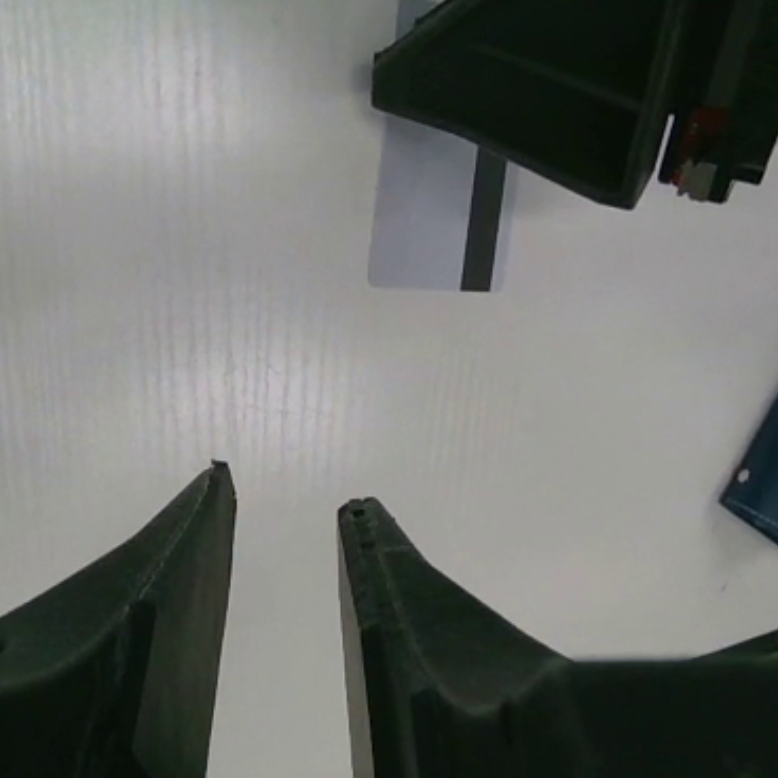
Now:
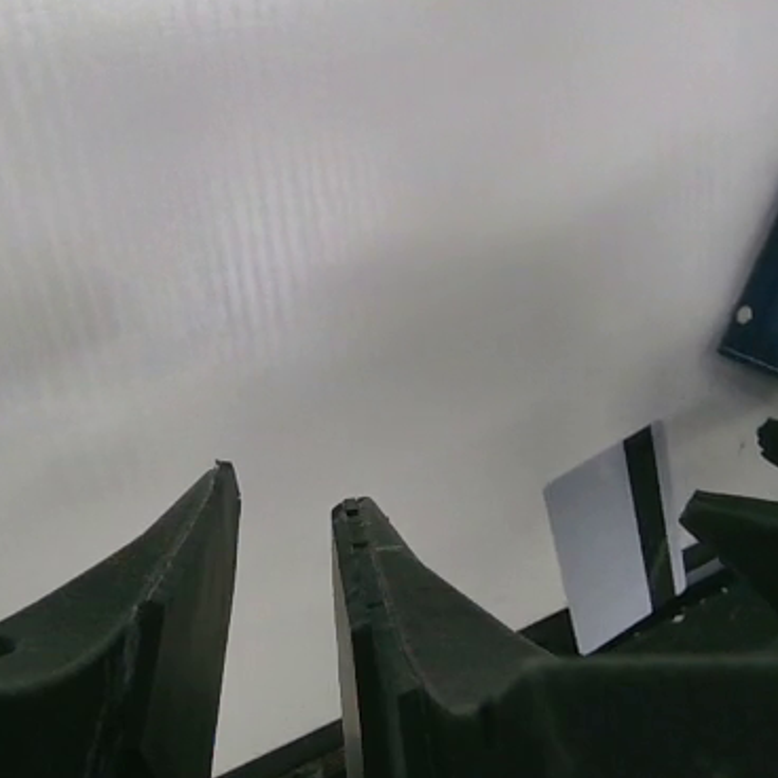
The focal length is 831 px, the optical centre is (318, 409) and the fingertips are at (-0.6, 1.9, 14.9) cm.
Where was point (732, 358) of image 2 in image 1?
[732, 509]
